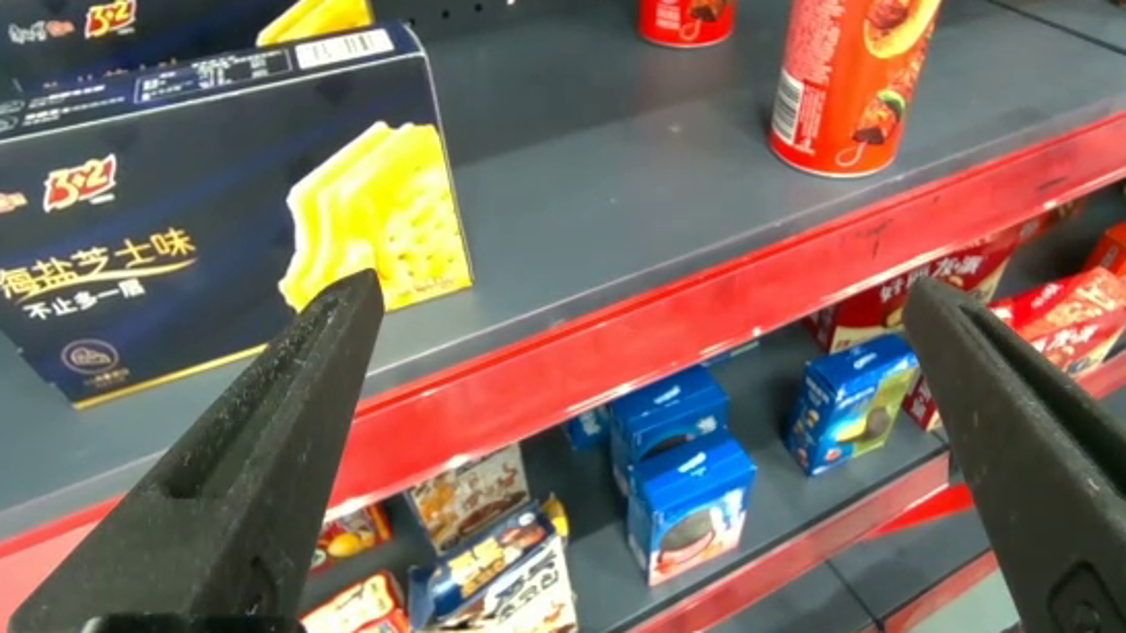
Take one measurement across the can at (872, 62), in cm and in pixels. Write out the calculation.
True size ~ 6.2 cm
Edges: (786, 47), (920, 71)
Size in the image = sqrt((920 - 786)**2 + (71 - 47)**2) = 136 px
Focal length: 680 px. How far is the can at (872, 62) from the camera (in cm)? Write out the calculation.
Distance = focal length * true size / size in the image = 680 * 6.2 / 136 = 31.0 cm
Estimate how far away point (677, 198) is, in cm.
33.2
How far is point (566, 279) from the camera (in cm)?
29.1
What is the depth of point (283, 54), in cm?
21.4
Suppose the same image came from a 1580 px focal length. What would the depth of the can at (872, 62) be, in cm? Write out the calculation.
Distance = focal length * true size / size in the image = 1580 * 6.2 / 136 = 72.0 cm
